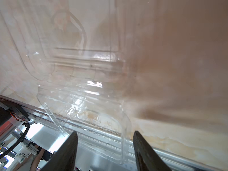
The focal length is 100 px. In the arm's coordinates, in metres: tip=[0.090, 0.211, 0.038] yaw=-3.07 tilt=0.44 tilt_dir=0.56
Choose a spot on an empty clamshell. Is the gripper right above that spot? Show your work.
Empty clamshell: pixel (85, 96)
Where the gripper would land: (114, 112)
Offset right in the picture ~ -0.039 m
Offset up in the picture ~ 0.011 m
Picture right, in the arm's axes = (cos(yaw), sin(yaw)) = (cos(-3.07), sin(-3.07)) = (-0.997, -0.072)
Picture up, in the arm's axes = (-sin(yaw), cos(yaw)) = (0.072, -0.997)
Move = offset right * picture right + offset up * picture up = -0.039 * (-0.997, -0.072) + 0.011 * (0.072, -0.997) = (0.040, -0.008) m
Goal = tip + move = (0.090, 0.211) + (0.040, -0.008) = (0.130, 0.203) m
Length of the move = sqrt(0.040**2 + (-0.008)**2) = 0.041 m
Lined up (within 0.02 m)? 0.041 >= 0.02, so no
